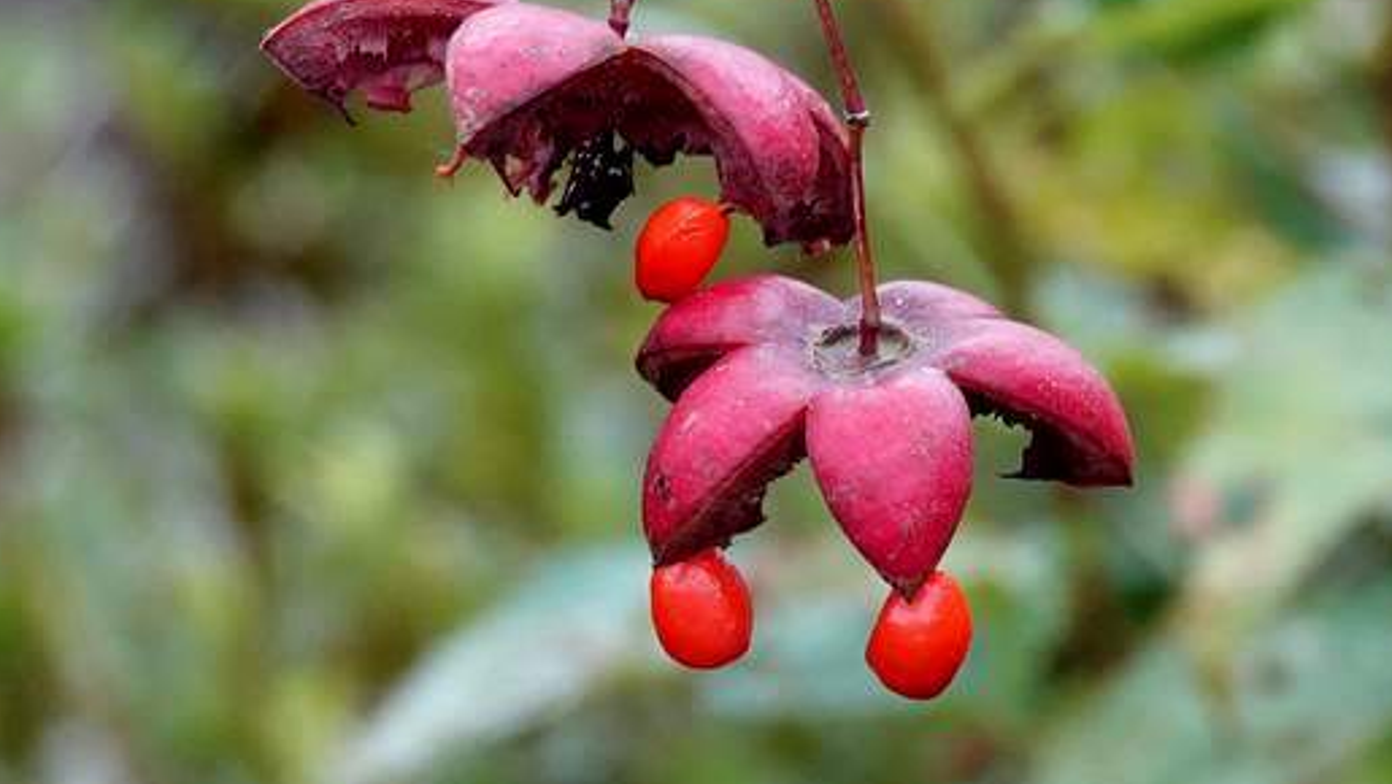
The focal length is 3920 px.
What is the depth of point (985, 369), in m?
0.19
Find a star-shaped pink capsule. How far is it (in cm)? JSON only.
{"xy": [577, 95], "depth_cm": 19.0}
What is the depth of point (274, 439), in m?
0.40
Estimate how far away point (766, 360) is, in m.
0.19
